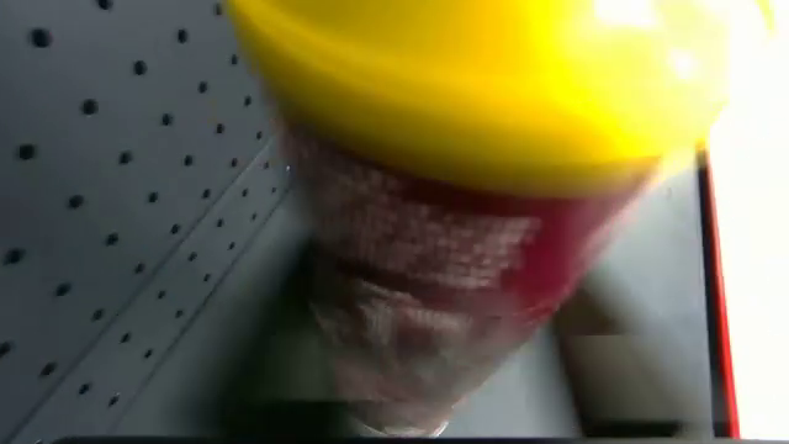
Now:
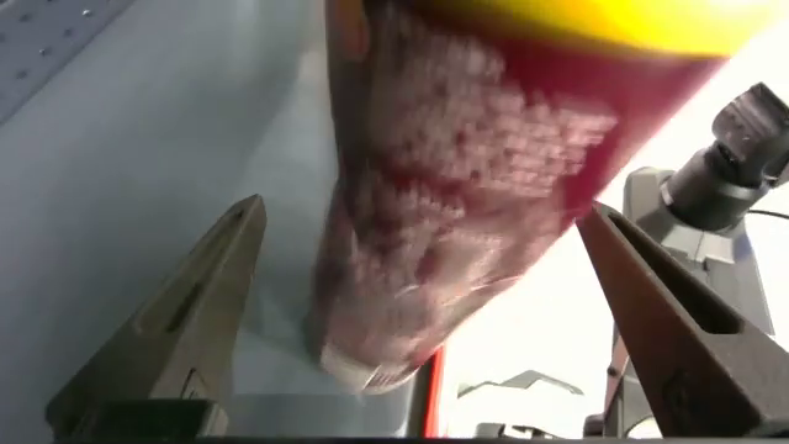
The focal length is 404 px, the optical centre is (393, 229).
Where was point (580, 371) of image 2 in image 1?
out of view
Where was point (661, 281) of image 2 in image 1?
on the gripper
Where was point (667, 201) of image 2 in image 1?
out of view
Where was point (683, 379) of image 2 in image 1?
on the gripper
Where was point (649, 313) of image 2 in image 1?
on the gripper
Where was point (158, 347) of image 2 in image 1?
on the gripper
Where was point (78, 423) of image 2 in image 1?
on the gripper
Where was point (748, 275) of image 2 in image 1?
out of view
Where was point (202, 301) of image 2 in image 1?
on the gripper
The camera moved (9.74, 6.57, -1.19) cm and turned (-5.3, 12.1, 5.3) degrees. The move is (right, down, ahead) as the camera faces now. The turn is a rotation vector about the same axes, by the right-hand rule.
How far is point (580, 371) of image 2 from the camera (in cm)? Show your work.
In image 1: out of view, so can't triangulate
Estimated depth: about 92.7 cm
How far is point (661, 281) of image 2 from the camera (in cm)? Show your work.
In image 1: it moves with the camera, so can't triangulate
Estimated depth: about 9.0 cm
